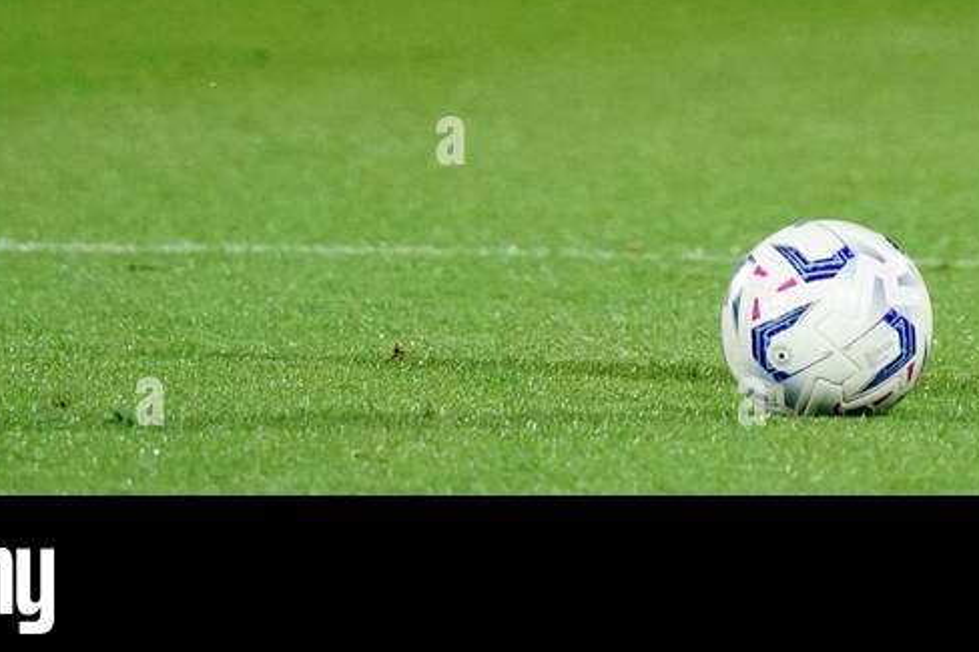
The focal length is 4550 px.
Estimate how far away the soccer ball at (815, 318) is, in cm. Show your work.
Opposite edges: (720, 317), (934, 317)
Physical size ≈ 28.1 cm
Apparent size = 934 − 720 = 214 px
Distance = focal length × physical size / apparent size = 4550 × 28.1 / 214 = 597.5 cm
